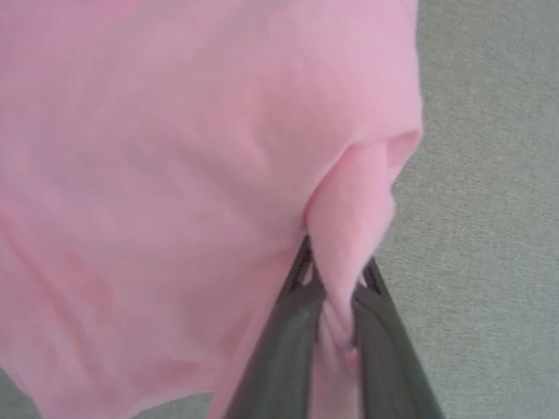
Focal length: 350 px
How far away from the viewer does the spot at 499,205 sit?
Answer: Roughly 17.7 centimeters from the viewpoint.
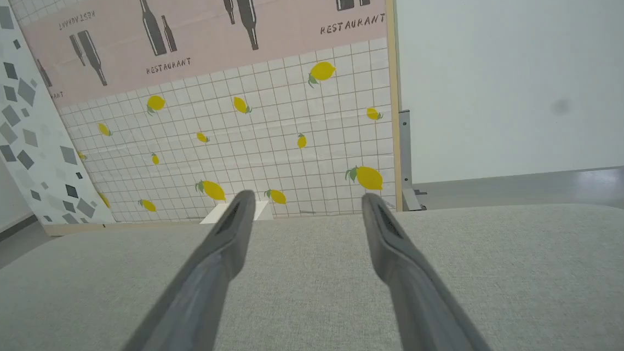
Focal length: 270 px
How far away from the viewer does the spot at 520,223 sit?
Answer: Roughly 34.2 centimeters from the viewpoint.
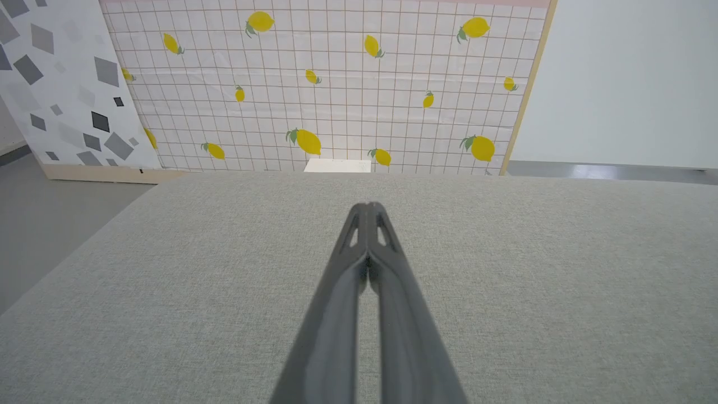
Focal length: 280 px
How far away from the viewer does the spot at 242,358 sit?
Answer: Roughly 19.4 centimeters from the viewpoint.
